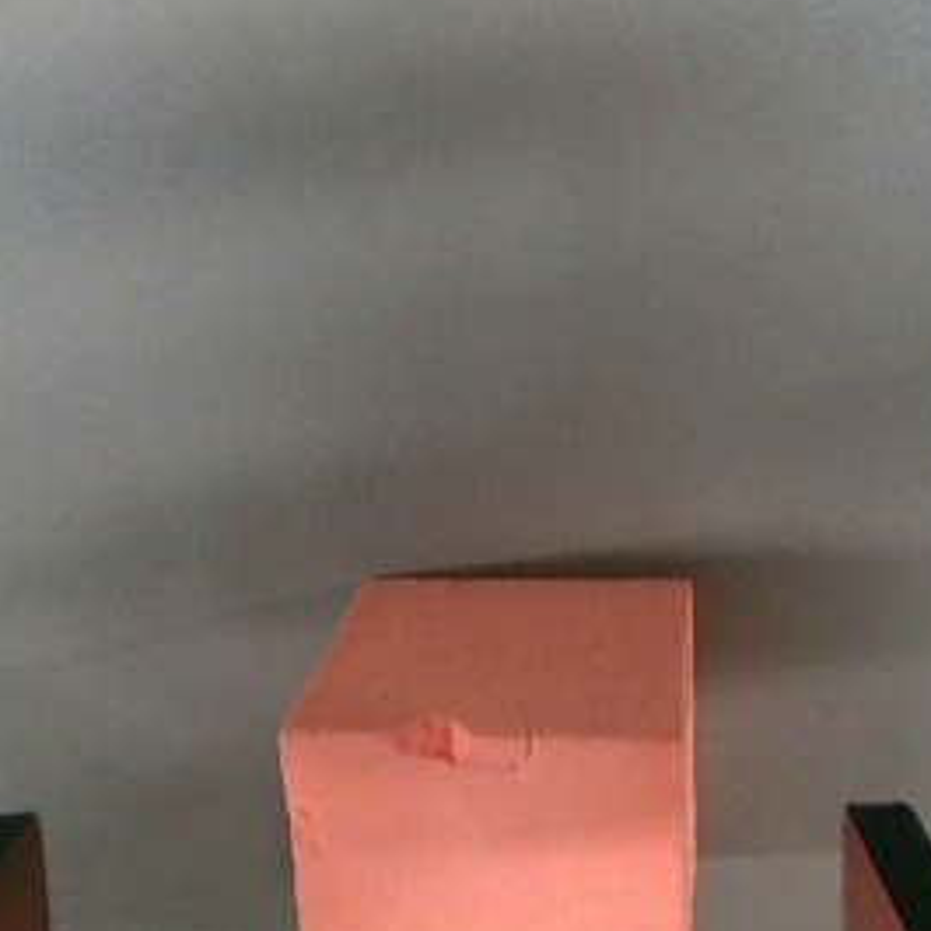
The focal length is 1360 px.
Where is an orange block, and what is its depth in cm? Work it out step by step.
Position in the image: (495, 862)
Opposite edges: (292, 829), (694, 829)
Apparent span = 694 - 292 = 402 px
Physical span: about 6.4 cm
Distance = focal length * physical span / apparent span = 1360 * 6.4 / 402 = 21.7 cm
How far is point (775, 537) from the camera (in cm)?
24.8
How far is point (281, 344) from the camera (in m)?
0.250
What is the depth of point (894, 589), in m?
0.247
